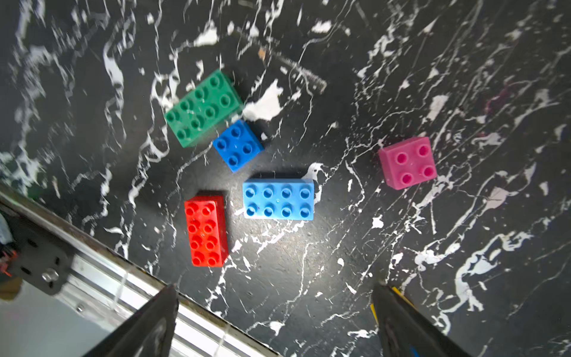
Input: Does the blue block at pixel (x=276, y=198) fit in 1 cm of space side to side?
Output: No
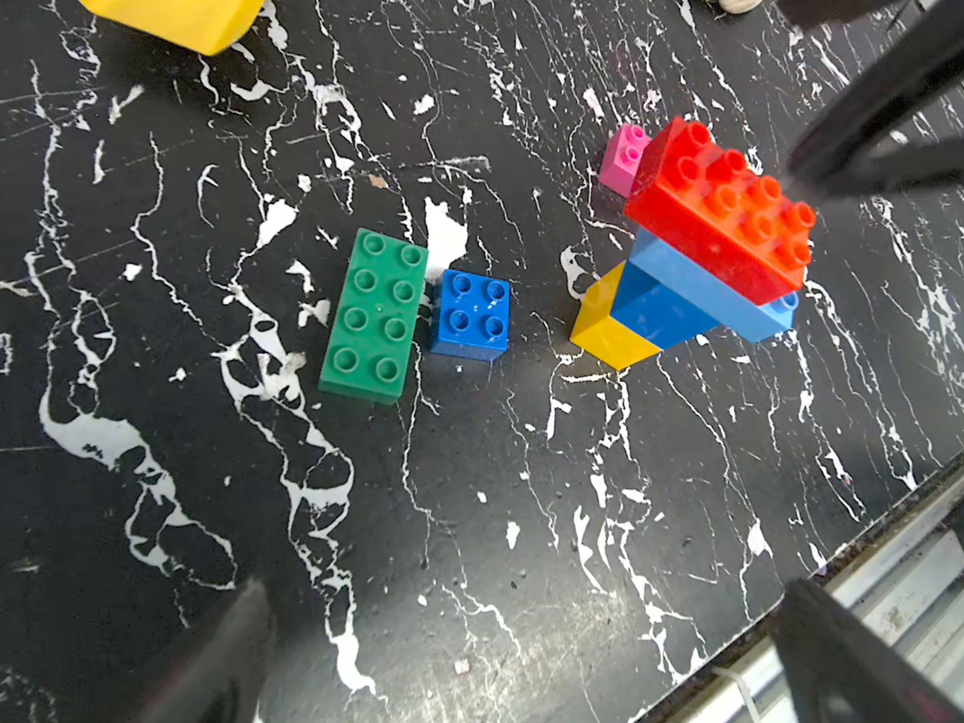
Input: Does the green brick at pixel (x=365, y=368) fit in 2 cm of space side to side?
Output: No
